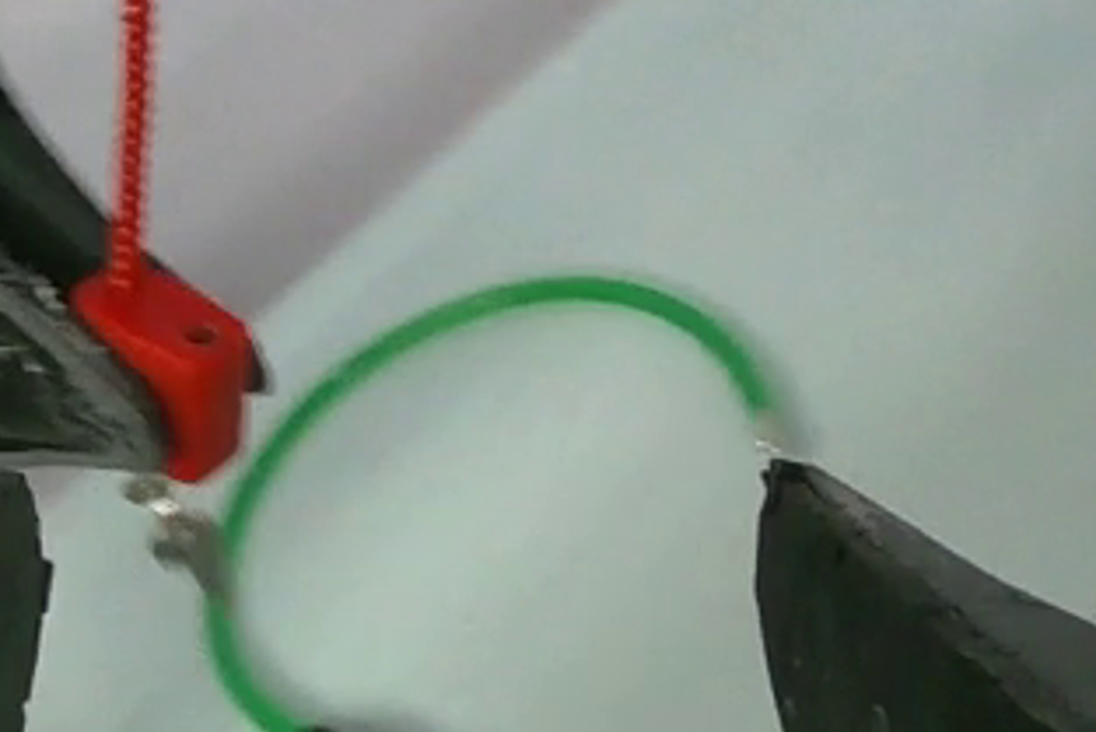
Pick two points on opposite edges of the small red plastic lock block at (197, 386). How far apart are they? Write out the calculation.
True span ≈ 3.8 cm
Endpoints: (136, 277), (236, 454)
Span in pixels = √((236 − 136)² + (454 − 277)²) = 203 px
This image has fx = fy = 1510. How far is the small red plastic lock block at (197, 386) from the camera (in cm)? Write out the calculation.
Depth = focal length × true span ÷ span in pixels = 1510 × 3.8 ÷ 203 = 28.3 cm
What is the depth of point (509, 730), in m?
0.612
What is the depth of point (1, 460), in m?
0.299
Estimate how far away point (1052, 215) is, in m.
0.662
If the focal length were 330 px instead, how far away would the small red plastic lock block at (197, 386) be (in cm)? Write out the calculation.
Depth = focal length × true span ÷ span in pixels = 330 × 3.8 ÷ 203 = 6.2 cm
